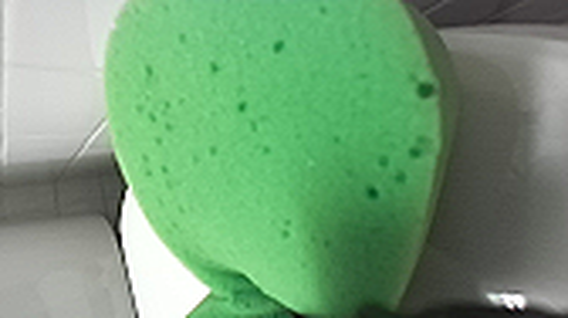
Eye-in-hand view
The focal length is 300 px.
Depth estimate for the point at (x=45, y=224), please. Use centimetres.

approximately 44.3 cm

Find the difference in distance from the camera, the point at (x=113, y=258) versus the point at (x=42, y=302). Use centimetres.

approximately 6.3 cm

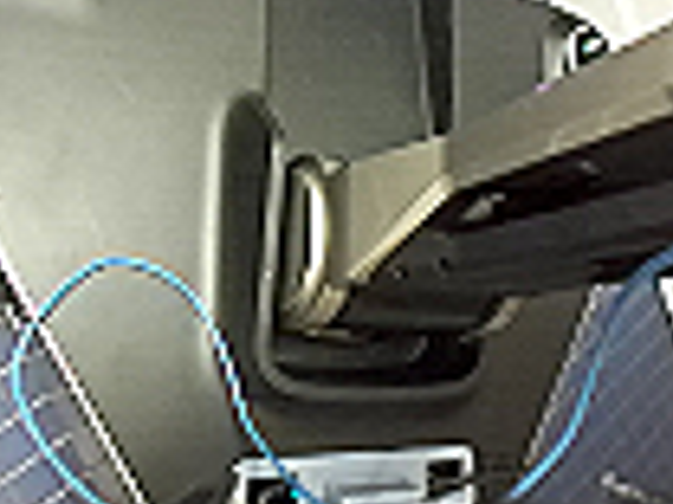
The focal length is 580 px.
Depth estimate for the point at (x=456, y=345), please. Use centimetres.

approximately 50.5 cm

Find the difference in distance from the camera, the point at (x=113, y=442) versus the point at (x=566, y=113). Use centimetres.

approximately 11.8 cm

